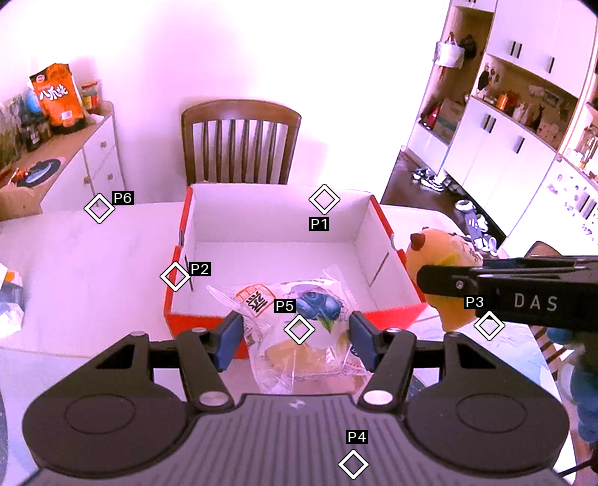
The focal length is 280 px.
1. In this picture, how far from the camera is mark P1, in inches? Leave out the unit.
15.6
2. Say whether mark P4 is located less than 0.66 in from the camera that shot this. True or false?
False
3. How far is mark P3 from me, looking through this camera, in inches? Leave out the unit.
15.1
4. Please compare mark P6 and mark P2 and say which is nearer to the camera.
mark P2
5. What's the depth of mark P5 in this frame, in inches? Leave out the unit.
5.0
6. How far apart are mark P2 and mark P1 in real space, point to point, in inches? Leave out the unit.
9.2
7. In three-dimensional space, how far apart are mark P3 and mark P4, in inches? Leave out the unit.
18.8
